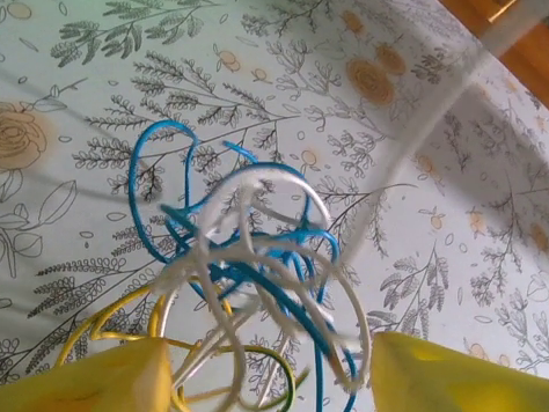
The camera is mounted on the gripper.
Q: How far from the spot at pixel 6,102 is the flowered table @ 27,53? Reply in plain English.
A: roughly 2.7 centimetres
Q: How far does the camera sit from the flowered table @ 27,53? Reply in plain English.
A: Depth: 17.9 centimetres.
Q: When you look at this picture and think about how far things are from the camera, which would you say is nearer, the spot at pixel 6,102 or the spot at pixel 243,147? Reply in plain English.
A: It looks like the spot at pixel 6,102 is nearer.
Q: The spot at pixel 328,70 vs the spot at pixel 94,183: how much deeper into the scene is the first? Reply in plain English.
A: Depth difference is 11.1 centimetres.
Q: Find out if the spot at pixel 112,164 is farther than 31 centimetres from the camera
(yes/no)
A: no
